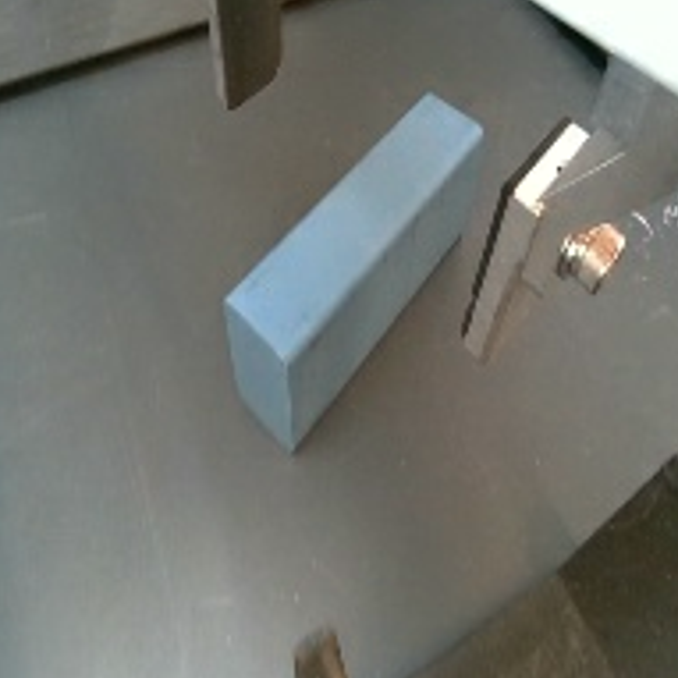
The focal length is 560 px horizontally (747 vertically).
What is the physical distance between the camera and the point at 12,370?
0.191m

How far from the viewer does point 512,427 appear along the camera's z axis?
0.186m

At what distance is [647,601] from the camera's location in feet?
0.468

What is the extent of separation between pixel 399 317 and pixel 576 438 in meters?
0.067

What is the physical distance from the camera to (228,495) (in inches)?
6.81

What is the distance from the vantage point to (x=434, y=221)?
193 mm

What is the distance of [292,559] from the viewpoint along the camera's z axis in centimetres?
16.5

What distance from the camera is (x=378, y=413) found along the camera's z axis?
0.187m

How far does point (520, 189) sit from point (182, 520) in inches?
4.75

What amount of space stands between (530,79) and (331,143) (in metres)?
0.107

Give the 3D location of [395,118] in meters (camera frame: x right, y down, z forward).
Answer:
(0.027, -0.078, 0.259)

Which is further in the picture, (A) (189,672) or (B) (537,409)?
(B) (537,409)

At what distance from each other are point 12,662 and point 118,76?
0.206m

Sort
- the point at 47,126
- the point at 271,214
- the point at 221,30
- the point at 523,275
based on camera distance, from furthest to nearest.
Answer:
the point at 47,126
the point at 271,214
the point at 221,30
the point at 523,275

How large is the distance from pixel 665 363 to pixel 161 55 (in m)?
0.251

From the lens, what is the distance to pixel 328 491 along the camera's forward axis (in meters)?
0.175

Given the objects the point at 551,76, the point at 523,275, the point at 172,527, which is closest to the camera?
the point at 523,275

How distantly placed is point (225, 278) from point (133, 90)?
0.356 ft

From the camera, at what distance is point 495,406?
19.0 centimetres

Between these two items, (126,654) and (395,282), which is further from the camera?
(395,282)

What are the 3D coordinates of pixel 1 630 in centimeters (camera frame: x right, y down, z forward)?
(-9.4, 6.1, 15.3)

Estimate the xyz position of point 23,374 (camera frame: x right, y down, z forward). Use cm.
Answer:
(-11.1, 0.9, 19.1)

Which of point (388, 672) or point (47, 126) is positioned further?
point (47, 126)
